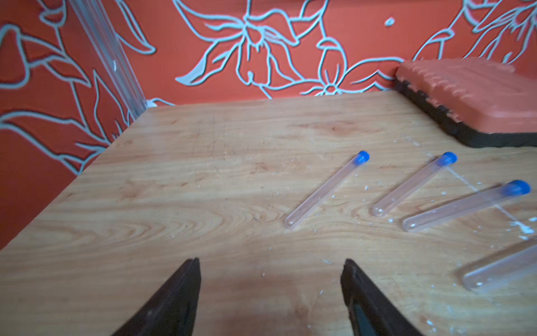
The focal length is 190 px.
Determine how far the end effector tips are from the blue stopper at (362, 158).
About 22.3 centimetres

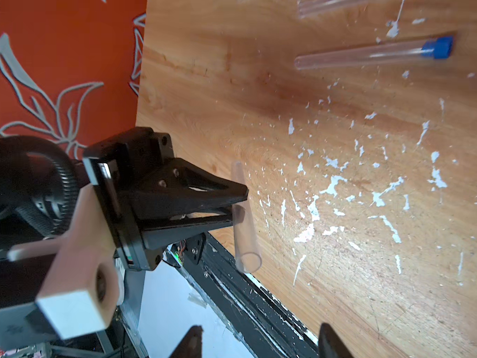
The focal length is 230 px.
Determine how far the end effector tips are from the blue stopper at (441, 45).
About 25.8 centimetres

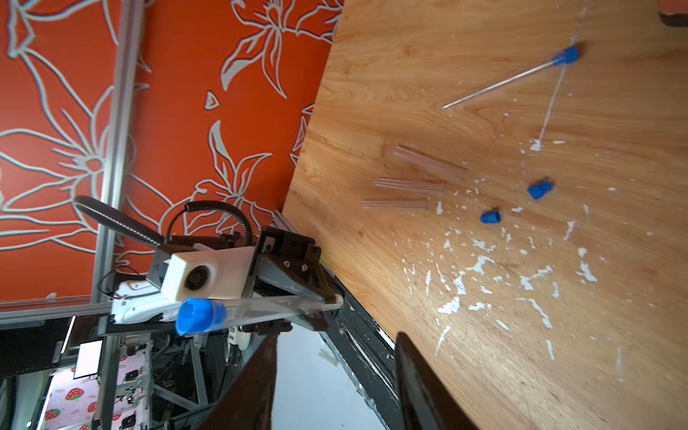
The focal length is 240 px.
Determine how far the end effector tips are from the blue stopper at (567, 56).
About 39.1 centimetres

